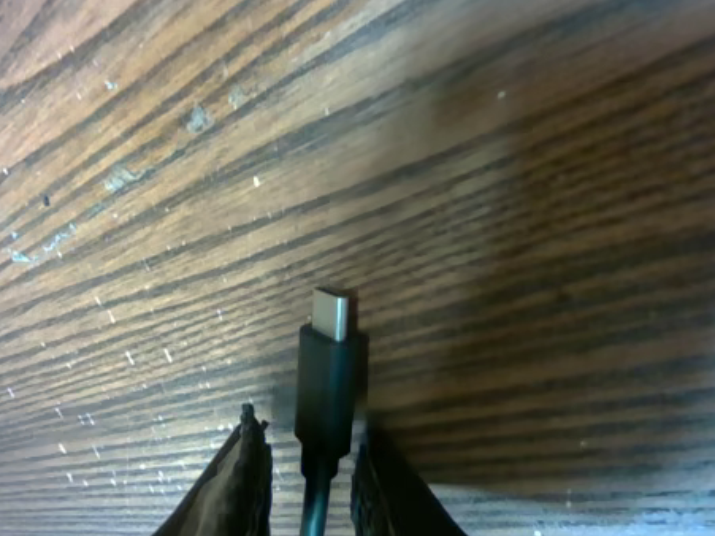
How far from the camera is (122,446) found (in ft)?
0.428

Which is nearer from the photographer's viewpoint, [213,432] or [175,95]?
[175,95]

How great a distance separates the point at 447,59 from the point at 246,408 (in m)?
0.076

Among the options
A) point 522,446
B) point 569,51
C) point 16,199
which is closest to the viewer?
point 569,51

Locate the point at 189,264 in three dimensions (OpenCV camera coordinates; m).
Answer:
(-0.033, -0.001, 0.099)

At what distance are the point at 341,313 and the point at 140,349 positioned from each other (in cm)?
5.5

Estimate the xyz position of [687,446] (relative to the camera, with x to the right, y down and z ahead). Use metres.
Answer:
(0.046, 0.025, 0.075)

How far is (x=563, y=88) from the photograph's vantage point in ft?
0.212

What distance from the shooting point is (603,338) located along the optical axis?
0.074 m

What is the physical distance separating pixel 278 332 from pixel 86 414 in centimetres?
7.3

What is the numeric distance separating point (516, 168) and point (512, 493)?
55mm

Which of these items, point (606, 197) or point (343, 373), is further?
point (343, 373)

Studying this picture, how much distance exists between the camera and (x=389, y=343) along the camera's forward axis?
88 mm

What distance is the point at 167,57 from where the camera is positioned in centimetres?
8.4

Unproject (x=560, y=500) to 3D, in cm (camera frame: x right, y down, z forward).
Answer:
(3.3, 3.8, 8.6)

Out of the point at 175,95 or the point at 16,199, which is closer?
the point at 175,95

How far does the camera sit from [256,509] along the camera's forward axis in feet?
0.232

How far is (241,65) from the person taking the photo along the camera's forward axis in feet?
0.262

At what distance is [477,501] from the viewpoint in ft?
0.302

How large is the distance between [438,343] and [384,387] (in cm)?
1.4

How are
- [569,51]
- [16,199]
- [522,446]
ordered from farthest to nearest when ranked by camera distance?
1. [16,199]
2. [522,446]
3. [569,51]

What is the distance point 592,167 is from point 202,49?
6.1 cm

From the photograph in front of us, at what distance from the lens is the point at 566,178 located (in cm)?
6.8
